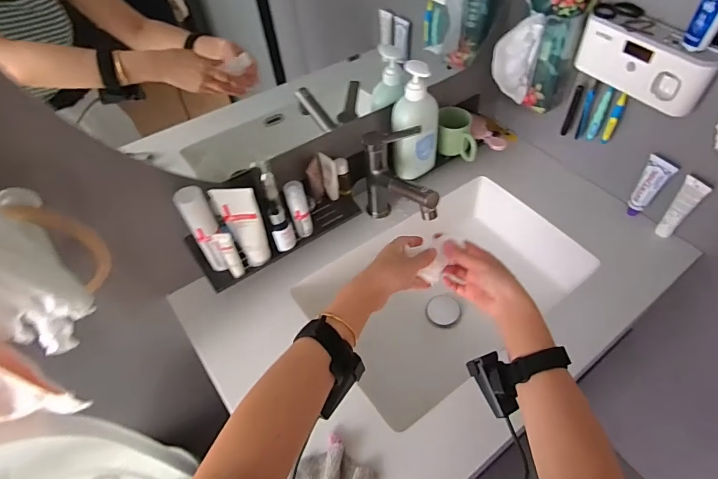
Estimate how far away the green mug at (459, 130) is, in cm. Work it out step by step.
Edges: (455, 106), (455, 157)
Physical size ≈ 10.3 cm
Apparent size = 157 - 106 = 51 px
Focal length ≈ 420 px
Distance from the camera = focal length × physical size / apparent size = 420 × 10.3 / 51 = 84.8 cm
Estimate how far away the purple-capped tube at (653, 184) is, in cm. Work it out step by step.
Edges: (663, 156), (633, 215)
Physical size ≈ 12.9 cm
Apparent size = √((663 - 633)² + (215 - 156)²) = 66 px
Distance from the camera = focal length × physical size / apparent size = 420 × 12.9 / 66 = 82.1 cm
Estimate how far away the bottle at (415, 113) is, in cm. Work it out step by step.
Edges: (417, 60), (412, 180)
Physical size ≈ 22.5 cm
Apparent size = √((417 - 412)² + (180 - 60)²) = 120 px
Distance from the camera = focal length × physical size / apparent size = 420 × 22.5 / 120 = 78.8 cm
